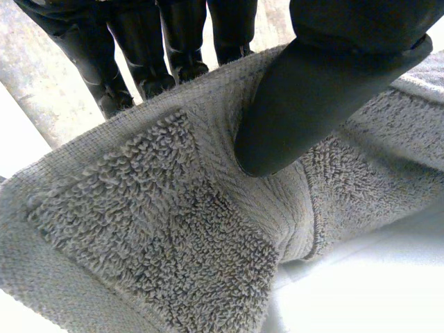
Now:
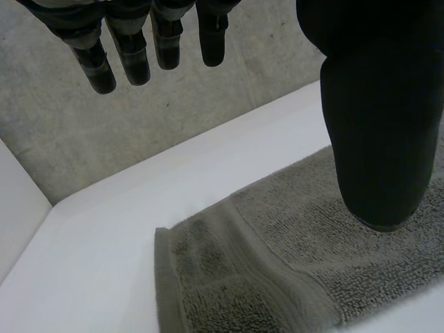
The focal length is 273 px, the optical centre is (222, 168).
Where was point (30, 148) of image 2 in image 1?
[32, 94]
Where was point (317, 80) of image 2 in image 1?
hidden
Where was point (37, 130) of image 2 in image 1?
[39, 75]
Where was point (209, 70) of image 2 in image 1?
hidden
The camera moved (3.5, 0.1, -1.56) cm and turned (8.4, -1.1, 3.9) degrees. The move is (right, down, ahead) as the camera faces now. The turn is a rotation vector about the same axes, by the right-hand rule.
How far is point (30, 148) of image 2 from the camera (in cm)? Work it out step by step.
Match in image 1: (32, 94)
Lens distortion: small
With the camera's turn undone = (32, 94) rotated by (-8.4, 1.1, -3.9) degrees = (41, 149)
Parallax in x = 41 - 30 = 11 px
Pixels from centre = 41 - 222 = -181 px
Depth = (focal length * move right - pixels from centre * move ahead) / parallax = (273 * 3.5 - (-181) * (-1.56)) / 11 = (955.5 - 282.36) / 11 = 673.14 / 11 = 61.2 cm
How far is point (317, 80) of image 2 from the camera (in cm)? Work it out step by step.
Match in image 1: hidden, so can't triangulate
Depth by eye ~ 75.2 cm
